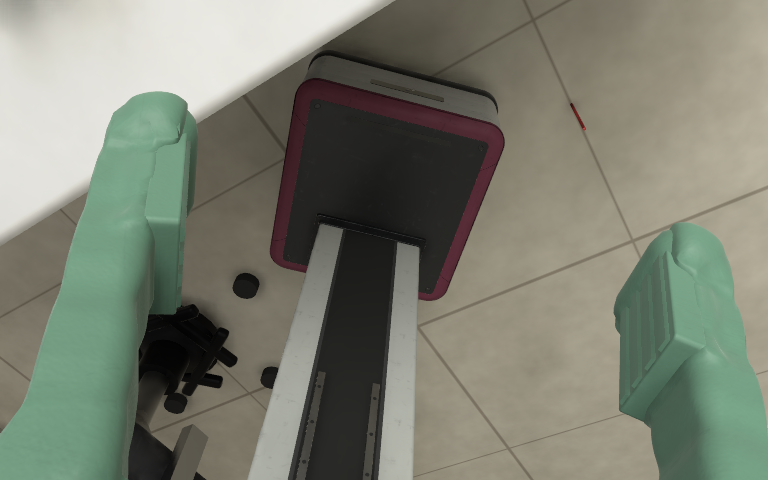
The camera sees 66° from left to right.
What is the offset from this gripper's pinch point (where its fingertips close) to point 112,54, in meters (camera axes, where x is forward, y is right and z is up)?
(0.335, -0.225, 0.142)

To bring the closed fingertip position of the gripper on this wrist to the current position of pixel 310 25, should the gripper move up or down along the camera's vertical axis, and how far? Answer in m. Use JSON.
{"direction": "up", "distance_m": 0.156}

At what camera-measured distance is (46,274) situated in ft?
5.303

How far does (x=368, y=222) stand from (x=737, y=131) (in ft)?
2.676

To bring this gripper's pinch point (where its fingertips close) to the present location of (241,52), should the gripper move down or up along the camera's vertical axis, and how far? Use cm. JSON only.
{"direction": "up", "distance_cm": 14.1}

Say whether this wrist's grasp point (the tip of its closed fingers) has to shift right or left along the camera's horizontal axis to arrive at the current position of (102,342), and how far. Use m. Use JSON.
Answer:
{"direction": "left", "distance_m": 0.044}

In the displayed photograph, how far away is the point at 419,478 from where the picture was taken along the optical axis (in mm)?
2032

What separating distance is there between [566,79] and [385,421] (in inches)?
31.72

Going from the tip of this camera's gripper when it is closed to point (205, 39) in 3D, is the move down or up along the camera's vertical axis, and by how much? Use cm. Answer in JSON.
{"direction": "up", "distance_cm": 15.0}

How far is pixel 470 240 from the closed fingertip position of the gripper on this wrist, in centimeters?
134.3

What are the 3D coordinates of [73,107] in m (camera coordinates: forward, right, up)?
(0.499, -0.263, 0.112)

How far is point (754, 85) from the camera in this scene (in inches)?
47.36

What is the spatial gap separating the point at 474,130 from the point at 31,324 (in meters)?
1.446

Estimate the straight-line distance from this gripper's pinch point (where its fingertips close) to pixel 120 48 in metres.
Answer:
0.423

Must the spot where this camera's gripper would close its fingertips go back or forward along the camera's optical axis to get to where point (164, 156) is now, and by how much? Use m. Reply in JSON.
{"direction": "back", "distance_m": 0.027}

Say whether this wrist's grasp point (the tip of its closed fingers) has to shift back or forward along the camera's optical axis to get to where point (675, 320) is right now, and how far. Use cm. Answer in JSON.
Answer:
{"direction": "back", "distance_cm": 3.0}

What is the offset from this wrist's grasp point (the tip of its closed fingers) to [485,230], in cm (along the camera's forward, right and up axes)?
(130.8, 24.0, 1.7)

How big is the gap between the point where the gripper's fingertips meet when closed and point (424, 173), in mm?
968

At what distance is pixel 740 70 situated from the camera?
118.8cm

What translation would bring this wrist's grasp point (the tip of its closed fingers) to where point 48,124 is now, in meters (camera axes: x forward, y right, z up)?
(0.374, -0.298, 0.093)
